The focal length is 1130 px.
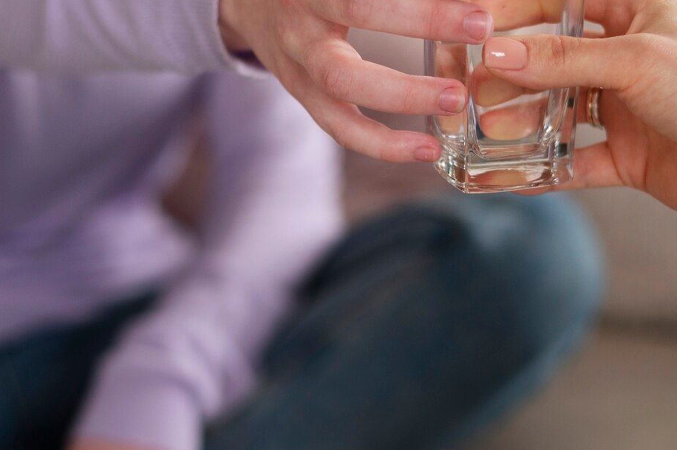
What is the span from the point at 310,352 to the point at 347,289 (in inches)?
2.7

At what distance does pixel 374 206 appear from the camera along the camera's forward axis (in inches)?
53.5

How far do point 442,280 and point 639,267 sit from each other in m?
0.38

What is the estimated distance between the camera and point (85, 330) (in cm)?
113

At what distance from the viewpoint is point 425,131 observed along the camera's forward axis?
620 millimetres

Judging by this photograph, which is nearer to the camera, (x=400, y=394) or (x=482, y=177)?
(x=482, y=177)

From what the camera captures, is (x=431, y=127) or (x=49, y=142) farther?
(x=49, y=142)

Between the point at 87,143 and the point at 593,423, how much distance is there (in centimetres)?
57

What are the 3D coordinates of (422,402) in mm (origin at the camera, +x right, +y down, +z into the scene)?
(74, 156, 1001)

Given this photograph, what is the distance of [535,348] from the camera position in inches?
40.3

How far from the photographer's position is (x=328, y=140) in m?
1.24

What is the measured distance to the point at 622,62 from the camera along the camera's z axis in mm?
501

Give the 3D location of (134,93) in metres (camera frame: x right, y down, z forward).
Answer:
(-0.19, -0.12, 1.07)

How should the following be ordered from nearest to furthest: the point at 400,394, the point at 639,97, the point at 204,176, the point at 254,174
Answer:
the point at 639,97
the point at 400,394
the point at 254,174
the point at 204,176

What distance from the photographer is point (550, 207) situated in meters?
1.05

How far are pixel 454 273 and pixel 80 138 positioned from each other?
381mm

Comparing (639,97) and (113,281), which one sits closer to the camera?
(639,97)

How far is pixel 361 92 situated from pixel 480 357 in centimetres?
54

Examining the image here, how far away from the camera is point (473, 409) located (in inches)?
41.0

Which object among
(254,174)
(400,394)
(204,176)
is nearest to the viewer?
(400,394)

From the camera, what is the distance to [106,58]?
647 millimetres

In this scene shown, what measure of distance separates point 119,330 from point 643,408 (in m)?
0.54

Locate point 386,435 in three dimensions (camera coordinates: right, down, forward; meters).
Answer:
(0.04, 0.18, 1.00)
